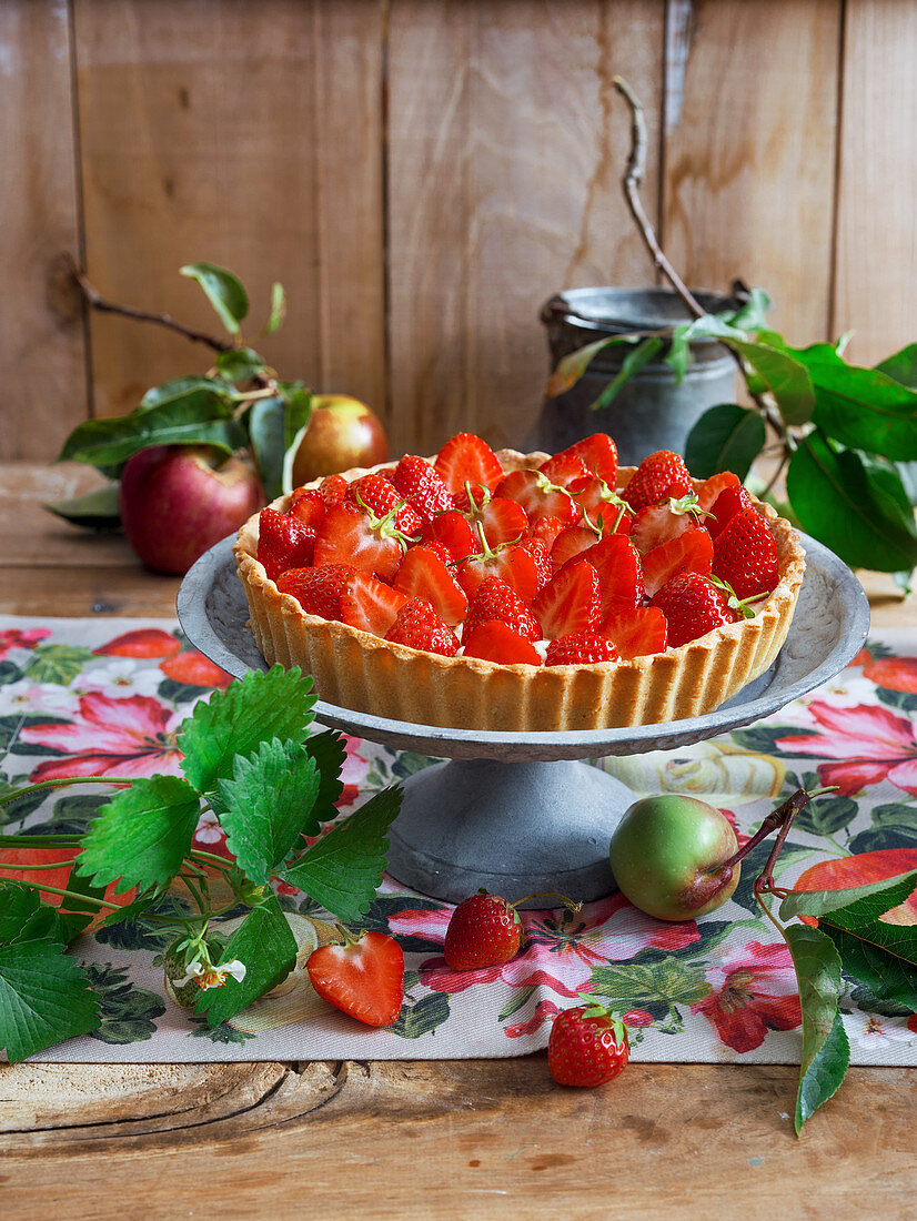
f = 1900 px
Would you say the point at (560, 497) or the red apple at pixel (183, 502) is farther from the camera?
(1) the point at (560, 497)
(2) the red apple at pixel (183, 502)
(2)
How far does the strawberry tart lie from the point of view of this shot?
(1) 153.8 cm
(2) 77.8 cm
(2)
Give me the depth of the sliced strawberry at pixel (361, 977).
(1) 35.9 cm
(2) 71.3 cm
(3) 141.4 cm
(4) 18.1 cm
(2)
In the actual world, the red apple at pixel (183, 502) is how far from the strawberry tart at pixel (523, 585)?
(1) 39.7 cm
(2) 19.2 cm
(1)
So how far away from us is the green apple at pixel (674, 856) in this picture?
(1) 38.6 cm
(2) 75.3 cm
(2)
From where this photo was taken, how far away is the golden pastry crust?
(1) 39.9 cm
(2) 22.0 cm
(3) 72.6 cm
(3)
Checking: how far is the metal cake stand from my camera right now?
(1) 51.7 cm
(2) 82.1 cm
(2)
